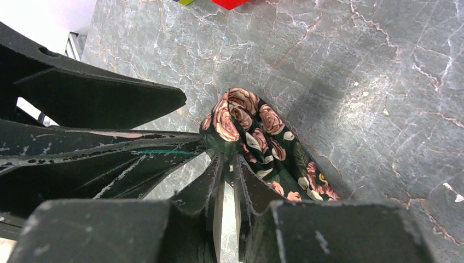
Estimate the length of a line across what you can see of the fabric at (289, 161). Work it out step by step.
Real size ≈ 9.0 cm
Opposite edges: (213, 107), (336, 194)
Size in the image = √((336 − 213)² + (194 − 107)²) = 151 px
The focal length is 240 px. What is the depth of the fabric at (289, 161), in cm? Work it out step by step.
Distance = focal length × real size / size in the image = 240 × 9.0 / 151 = 14.3 cm
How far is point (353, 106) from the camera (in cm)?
12.9
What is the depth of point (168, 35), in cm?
24.5
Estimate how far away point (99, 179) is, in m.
0.12
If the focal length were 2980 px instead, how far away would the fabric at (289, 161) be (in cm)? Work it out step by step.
Distance = focal length × real size / size in the image = 2980 × 9.0 / 151 = 177.6 cm
